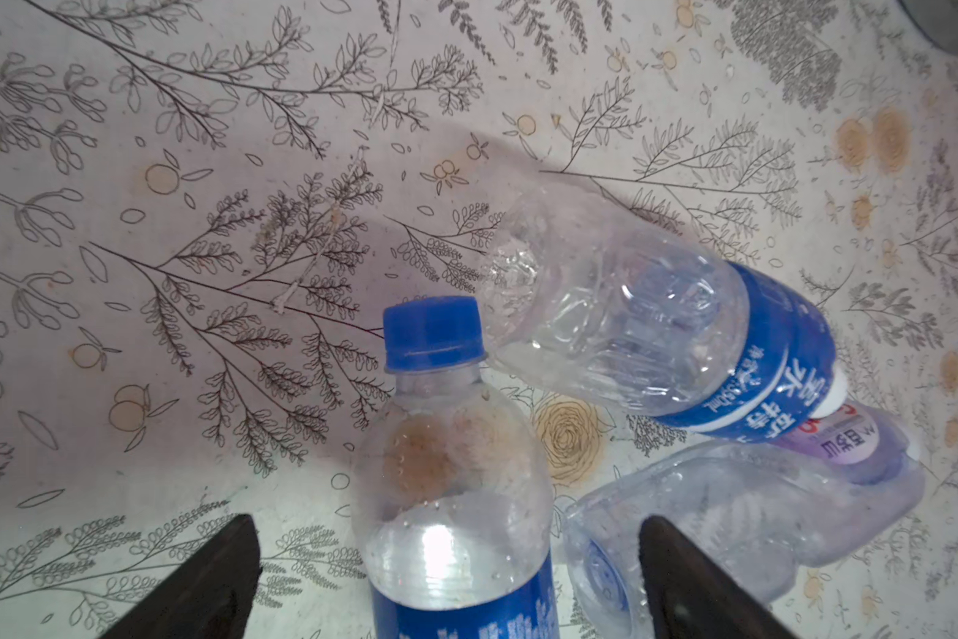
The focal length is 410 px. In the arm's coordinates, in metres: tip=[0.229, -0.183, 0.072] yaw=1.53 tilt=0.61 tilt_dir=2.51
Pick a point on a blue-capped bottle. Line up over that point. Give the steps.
Blue-capped bottle: at (454, 491)
Spot straight below the gripper: (442, 514)
Offset right in the image ≈ 0.003 m
Offset up in the image ≈ 0.005 m
Image right, in the arm's axes = (cos(yaw), sin(yaw)) = (cos(1.53), sin(1.53)) = (0.041, 0.999)
Image up, in the arm's axes = (-sin(yaw), cos(yaw)) = (-0.999, 0.041)
Move = offset right * image right + offset up * image up = 0.003 * (0.041, 0.999) + 0.005 * (-0.999, 0.041) = (-0.005, 0.003) m
New position = tip + move = (0.229, -0.183) + (-0.005, 0.003) = (0.224, -0.180) m
Length of the move = sqrt((-0.005)^2 + 0.003^2) = 0.006 m
Lined up already (within 0.02 m)? 0.006 < 0.02, so yes
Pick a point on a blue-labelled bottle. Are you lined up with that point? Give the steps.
Blue-labelled bottle: at (675, 331)
Spot straight below the gripper: (442, 514)
Offset right in the image ≈ 0.080 m
Offset up in the image ≈ 0.041 m
Image right, in the arm's axes = (cos(yaw), sin(yaw)) = (cos(1.53), sin(1.53)) = (0.041, 0.999)
Image up, in the arm's axes = (-sin(yaw), cos(yaw)) = (-0.999, 0.041)
Move = offset right * image right + offset up * image up = 0.080 * (0.041, 0.999) + 0.041 * (-0.999, 0.041) = (-0.038, 0.082) m
New position = tip + move = (0.229, -0.183) + (-0.038, 0.082) = (0.191, -0.101) m
Length of the move = sqrt((-0.038)^2 + 0.082^2) = 0.090 m
Lined up (within 0.02 m)? 0.090 >= 0.02, so no
